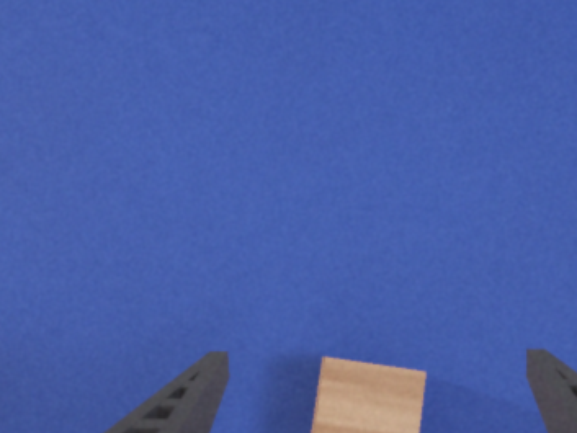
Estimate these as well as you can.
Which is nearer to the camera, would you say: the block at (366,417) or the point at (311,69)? the block at (366,417)
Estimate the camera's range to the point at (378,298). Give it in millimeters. 280 millimetres
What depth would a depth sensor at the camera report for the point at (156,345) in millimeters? 278 millimetres
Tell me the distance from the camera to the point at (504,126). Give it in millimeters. 290 millimetres
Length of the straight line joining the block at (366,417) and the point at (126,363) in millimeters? 90 millimetres
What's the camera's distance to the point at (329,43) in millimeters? 297 millimetres
